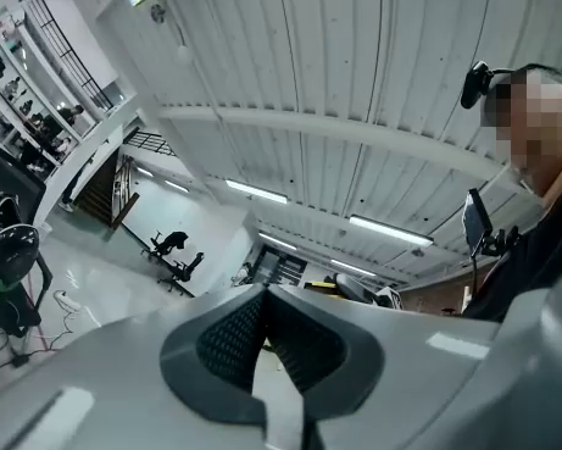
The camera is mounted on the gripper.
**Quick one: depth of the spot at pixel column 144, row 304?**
3.08m.

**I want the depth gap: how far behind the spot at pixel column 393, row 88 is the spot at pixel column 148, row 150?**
4.18m.

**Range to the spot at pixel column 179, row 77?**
1.76m.

